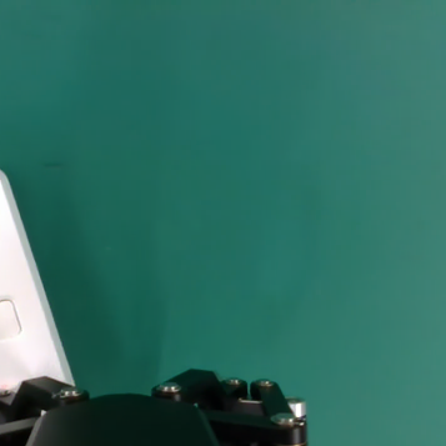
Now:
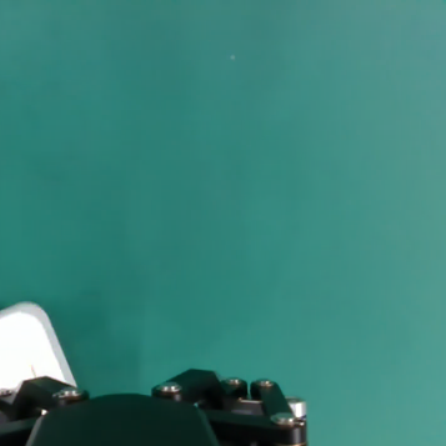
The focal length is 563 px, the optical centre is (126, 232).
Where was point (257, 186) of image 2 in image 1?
[236, 67]
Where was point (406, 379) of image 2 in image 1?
[375, 281]
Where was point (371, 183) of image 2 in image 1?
[352, 73]
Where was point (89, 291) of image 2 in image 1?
[54, 162]
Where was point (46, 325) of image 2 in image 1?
[5, 184]
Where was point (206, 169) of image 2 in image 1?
[185, 44]
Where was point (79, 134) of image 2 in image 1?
out of view
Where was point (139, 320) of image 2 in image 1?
[103, 197]
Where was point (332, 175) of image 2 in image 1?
[313, 62]
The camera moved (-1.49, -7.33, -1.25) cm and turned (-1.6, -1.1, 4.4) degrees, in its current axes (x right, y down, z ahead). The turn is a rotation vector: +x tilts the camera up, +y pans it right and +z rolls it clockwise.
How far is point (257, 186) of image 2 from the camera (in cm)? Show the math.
Match in image 1: (236, 67)
Lens distortion: small
With the camera's turn undone = (236, 67) rotated by (1.6, 1.1, -4.4) degrees = (235, 41)
Parallax in y = 41 - 186 = -145 px
Pixels from centre = 41 - 232 = -191 px
Depth = (focal length * move down - pixels from centre * move ahead) / parallax = (563 * (-7.33) - (-191) * (-1.25)) / (-145) = (-4126.79 - 238.75) / (-145) = -4365.54 / (-145) = 30.1 cm
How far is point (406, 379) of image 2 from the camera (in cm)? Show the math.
Match in image 1: (375, 281)
Lens distortion: small
With the camera's turn undone = (375, 281) rotated by (1.6, 1.1, -4.4) degrees = (390, 246)
Parallax in y = 246 - 379 = -133 px
Pixels from centre = 246 - 232 = 14 px
Depth = (focal length * move down - pixels from centre * move ahead) / parallax = (563 * (-7.33) - 14 * (-1.25)) / (-133) = (-4126.79 - (-17.5)) / (-133) = -4109.29 / (-133) = 30.9 cm
